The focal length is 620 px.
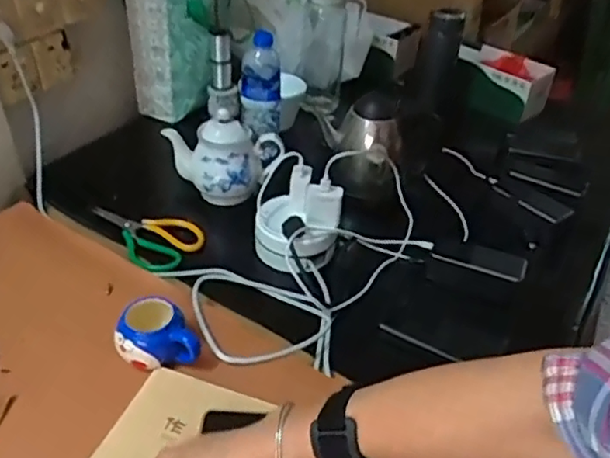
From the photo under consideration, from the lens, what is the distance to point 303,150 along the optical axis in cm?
139.3

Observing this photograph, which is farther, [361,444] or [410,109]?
[410,109]

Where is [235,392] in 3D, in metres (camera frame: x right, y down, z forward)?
(-0.078, 0.182, 0.694)

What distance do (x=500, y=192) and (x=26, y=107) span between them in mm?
836

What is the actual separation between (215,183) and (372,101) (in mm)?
313

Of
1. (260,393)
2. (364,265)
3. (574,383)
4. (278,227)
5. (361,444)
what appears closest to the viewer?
(574,383)

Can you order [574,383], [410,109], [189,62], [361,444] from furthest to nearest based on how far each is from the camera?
[189,62], [410,109], [361,444], [574,383]

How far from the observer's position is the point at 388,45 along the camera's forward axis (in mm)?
1678

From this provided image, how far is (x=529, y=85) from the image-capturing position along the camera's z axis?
4.606ft

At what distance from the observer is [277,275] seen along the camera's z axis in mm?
959

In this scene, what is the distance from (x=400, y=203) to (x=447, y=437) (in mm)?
723

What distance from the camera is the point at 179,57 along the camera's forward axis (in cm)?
131.4

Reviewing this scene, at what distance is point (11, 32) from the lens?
3.288 ft

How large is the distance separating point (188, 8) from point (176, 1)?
0.092 ft

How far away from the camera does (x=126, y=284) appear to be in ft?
2.798

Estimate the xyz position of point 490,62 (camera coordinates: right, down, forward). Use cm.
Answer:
(43.7, -39.3, 146.5)

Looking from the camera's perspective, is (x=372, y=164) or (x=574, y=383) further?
(x=372, y=164)

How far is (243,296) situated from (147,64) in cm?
64.1

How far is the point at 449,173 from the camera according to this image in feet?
3.907

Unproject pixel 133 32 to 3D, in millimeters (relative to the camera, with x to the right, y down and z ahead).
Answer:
(-348, -400, 1261)

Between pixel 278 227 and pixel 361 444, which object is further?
pixel 278 227

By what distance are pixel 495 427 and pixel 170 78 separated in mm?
1111

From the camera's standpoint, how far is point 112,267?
0.879 m
